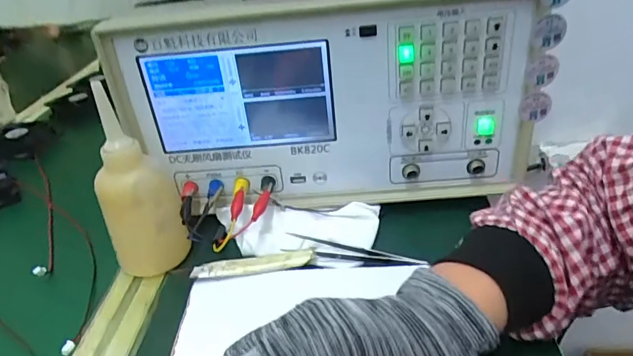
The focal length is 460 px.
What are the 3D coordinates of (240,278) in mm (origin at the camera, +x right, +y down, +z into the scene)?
(-60, 80, 363)

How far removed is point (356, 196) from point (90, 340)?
9.83 inches

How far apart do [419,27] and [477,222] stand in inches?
6.06

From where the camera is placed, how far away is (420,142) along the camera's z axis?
407mm

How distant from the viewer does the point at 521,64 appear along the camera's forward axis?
37.1 centimetres

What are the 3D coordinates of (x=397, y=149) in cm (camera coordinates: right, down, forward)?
(7.2, -2.6, 41.2)

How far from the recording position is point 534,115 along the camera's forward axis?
0.380 metres

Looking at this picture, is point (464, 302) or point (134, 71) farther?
point (134, 71)

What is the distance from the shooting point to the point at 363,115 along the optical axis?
1.385 ft

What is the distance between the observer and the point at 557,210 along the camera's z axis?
0.309m

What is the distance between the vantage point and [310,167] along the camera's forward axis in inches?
16.72

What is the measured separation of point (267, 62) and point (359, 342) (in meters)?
0.251

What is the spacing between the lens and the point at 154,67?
37.9 centimetres

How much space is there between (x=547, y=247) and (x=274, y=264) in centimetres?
19.7

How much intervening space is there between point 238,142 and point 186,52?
90 millimetres

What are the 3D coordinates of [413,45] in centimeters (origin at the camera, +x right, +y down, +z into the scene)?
(7.6, -10.4, 35.8)

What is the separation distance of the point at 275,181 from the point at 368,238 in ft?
0.334

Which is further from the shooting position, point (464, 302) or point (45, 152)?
point (45, 152)

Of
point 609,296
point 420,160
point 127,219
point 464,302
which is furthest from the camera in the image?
point 420,160

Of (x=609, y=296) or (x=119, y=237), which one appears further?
(x=119, y=237)

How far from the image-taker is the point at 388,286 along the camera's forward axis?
0.367 meters

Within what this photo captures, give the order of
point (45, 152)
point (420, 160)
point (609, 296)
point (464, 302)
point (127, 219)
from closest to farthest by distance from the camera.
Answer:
point (464, 302) < point (609, 296) < point (127, 219) < point (420, 160) < point (45, 152)

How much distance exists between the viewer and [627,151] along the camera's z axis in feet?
0.981
